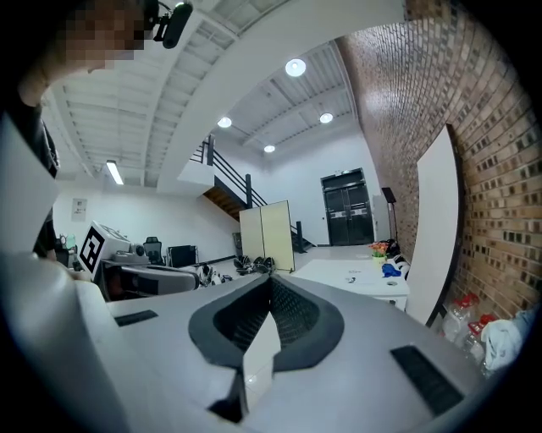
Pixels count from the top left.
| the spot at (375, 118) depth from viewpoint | 7 ft |
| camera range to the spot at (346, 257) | 12 ft |
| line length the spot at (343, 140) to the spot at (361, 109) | 7 ft |
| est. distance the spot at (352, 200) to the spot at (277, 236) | 13 ft |
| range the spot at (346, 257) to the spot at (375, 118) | 13 ft |
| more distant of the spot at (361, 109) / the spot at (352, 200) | the spot at (352, 200) |
